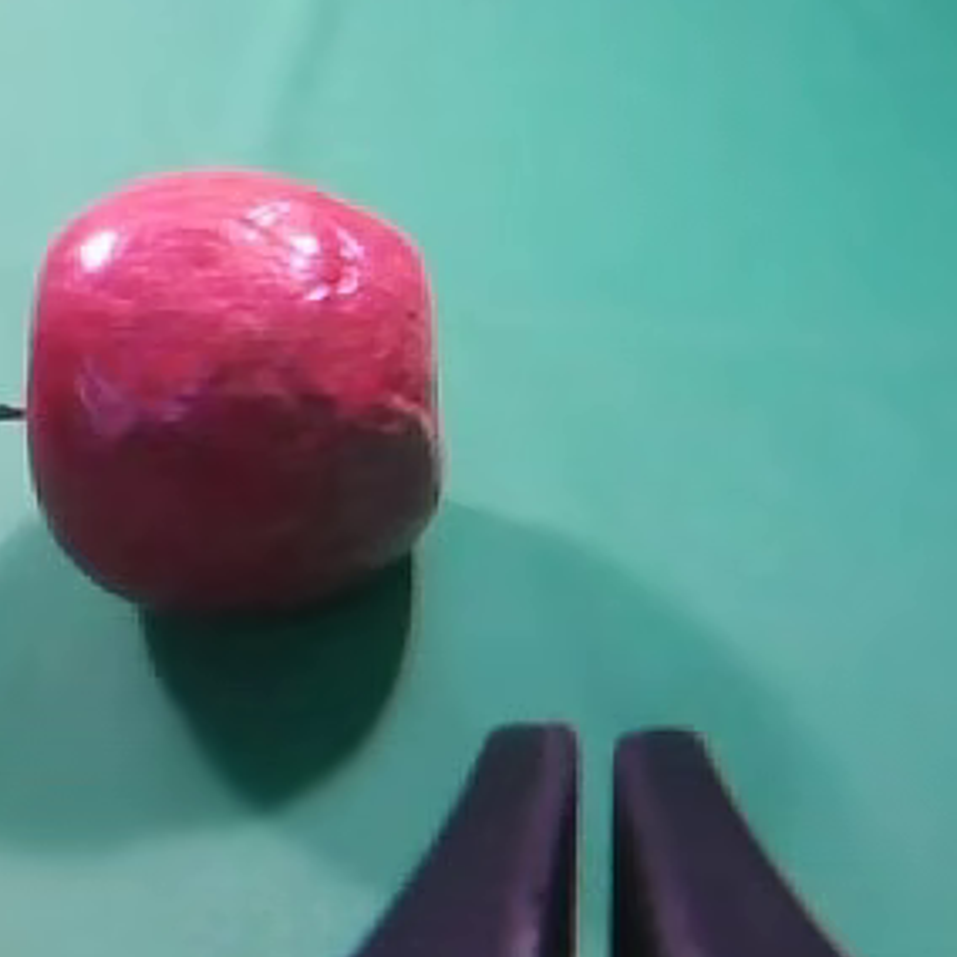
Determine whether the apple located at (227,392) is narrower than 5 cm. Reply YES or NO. NO.
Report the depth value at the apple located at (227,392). About 26.8 cm.
